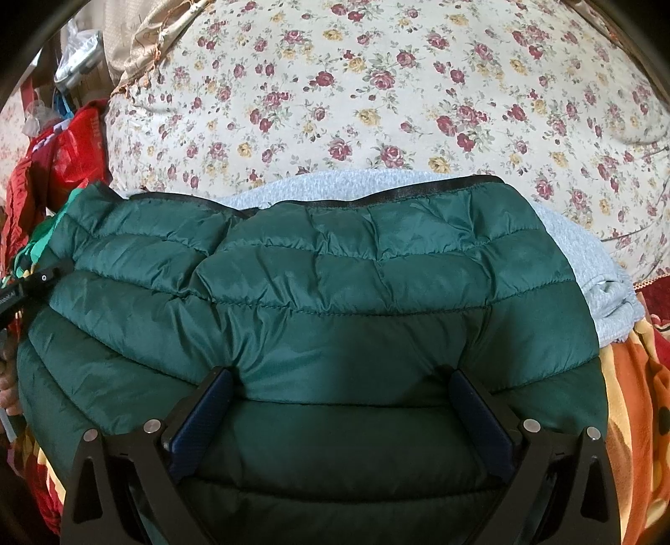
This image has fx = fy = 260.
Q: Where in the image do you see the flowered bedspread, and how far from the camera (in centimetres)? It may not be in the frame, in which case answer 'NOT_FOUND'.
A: column 377, row 84, 23 centimetres
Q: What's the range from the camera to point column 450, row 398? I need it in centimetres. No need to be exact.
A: Point column 450, row 398 is at a depth of 10 centimetres.
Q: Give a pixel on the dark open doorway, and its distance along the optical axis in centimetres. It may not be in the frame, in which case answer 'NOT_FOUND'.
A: NOT_FOUND
